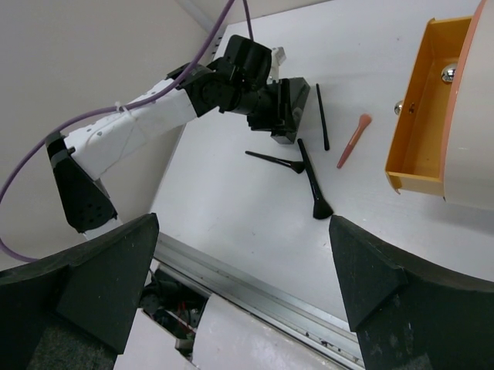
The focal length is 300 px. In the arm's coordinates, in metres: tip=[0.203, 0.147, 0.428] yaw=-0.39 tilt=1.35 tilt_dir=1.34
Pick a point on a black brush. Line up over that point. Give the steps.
Black brush: pixel (323, 210)
Where the gripper would land: (411, 289)
Gap right in the picture ≈ -0.123 m
Gap up in the picture ≈ 0.149 m
Picture right, in the arm's axes = (cos(yaw), sin(yaw)) = (cos(-0.39), sin(-0.39)) = (0.925, -0.380)
Picture up, in the arm's axes = (-sin(yaw), cos(yaw)) = (0.380, 0.925)
Move = gap right × picture right + gap up × picture up = -0.123 × (0.925, -0.380) + 0.149 × (0.380, 0.925) = (-0.057, 0.185) m
New position = tip + move = (0.203, 0.147) + (-0.057, 0.185) = (0.146, 0.332) m
Distance to move = √((-0.057)² + 0.185²) = 0.194 m
Already lined up (within 0.02 m)? 0.194 ≥ 0.02, so no
